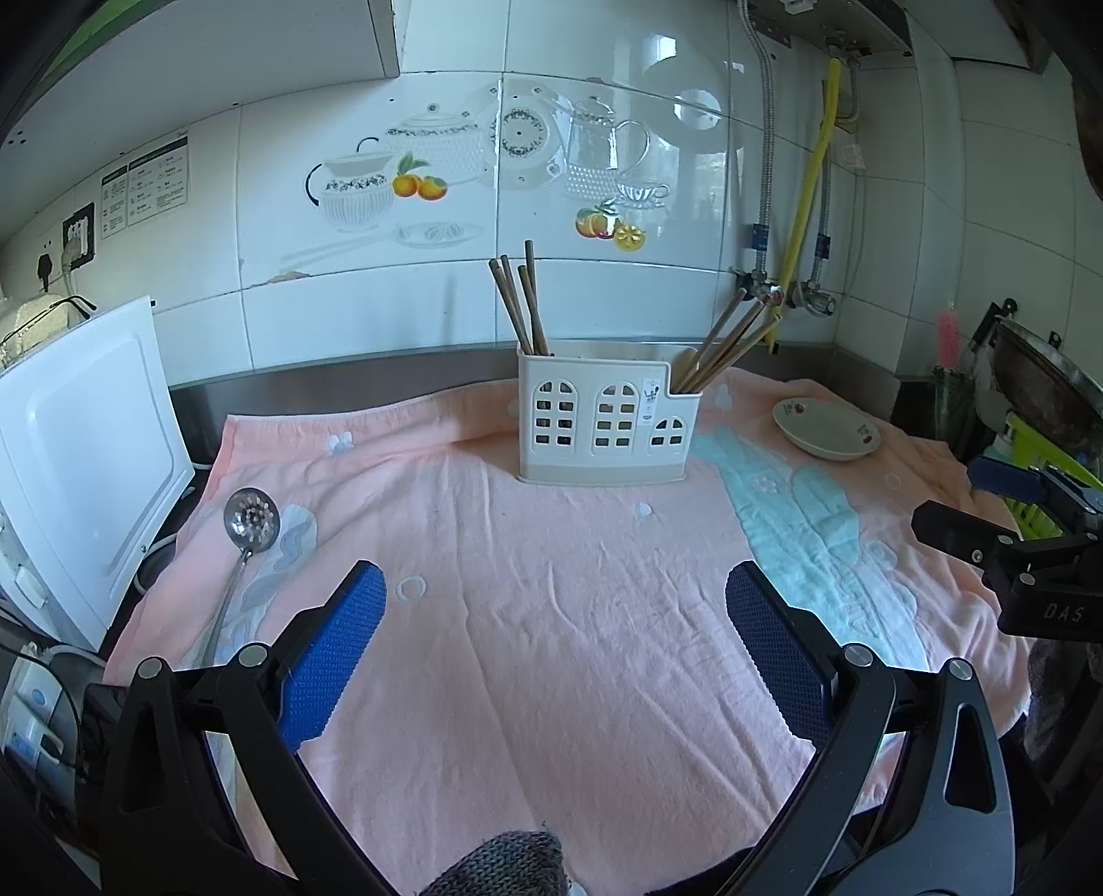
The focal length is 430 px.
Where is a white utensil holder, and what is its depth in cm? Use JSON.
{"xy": [603, 418], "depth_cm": 42.4}
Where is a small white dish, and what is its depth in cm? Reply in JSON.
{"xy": [828, 431], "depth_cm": 58.0}
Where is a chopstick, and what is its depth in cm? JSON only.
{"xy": [691, 371], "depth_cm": 43.4}
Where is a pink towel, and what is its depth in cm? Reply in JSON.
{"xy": [557, 667], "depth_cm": 26.3}
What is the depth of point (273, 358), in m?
0.446
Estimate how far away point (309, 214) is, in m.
0.379
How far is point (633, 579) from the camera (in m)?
0.339
